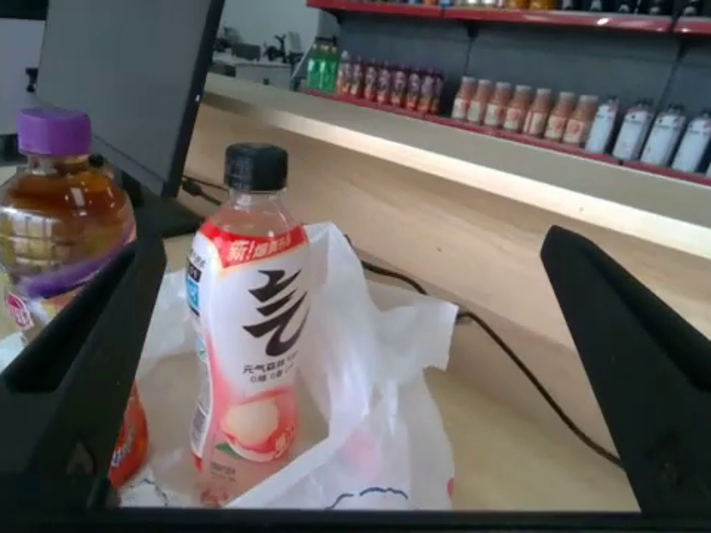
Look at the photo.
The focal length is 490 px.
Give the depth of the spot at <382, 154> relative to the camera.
around 44.5 centimeters
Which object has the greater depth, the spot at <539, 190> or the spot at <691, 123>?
the spot at <691, 123>
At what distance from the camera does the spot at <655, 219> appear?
around 32.2 centimeters
